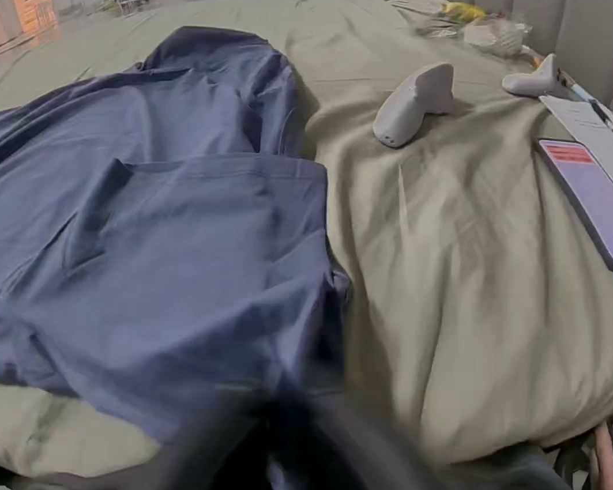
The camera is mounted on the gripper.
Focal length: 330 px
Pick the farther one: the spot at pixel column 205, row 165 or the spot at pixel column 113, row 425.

The spot at pixel column 205, row 165.

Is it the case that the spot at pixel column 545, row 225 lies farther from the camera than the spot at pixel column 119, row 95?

No.

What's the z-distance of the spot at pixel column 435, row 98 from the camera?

295 mm.

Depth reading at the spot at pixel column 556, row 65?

335 mm.

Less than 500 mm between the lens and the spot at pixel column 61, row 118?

Yes.

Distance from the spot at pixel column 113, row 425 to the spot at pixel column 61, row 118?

382 mm.

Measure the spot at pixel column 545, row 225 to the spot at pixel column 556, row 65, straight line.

325 mm.

